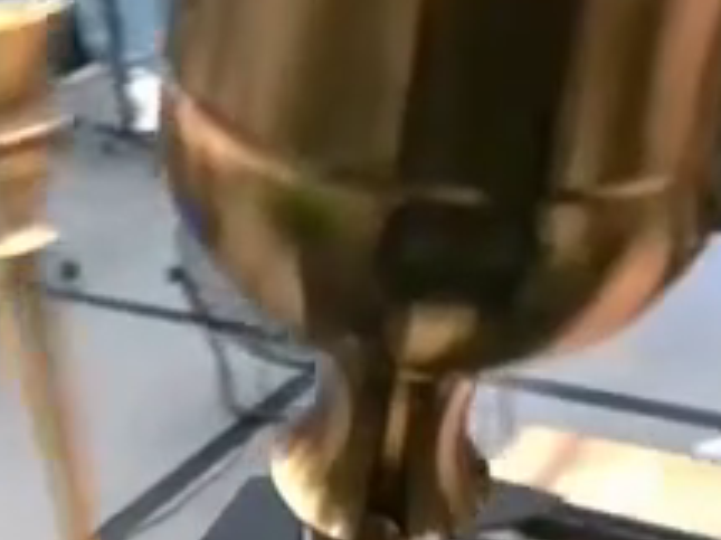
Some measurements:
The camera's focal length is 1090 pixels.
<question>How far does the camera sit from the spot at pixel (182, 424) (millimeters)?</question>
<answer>Estimated at 2529 millimeters.</answer>
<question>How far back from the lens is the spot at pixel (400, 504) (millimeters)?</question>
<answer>73 millimeters, roughly.</answer>
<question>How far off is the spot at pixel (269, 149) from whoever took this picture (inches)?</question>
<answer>It's about 2.4 inches away.</answer>
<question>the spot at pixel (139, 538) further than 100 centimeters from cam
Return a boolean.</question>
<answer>true</answer>
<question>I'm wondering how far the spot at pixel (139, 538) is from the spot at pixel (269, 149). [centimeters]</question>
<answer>About 215.8 centimeters, straight-line.</answer>
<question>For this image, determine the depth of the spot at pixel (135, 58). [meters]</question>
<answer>The depth is 4.673 meters.</answer>
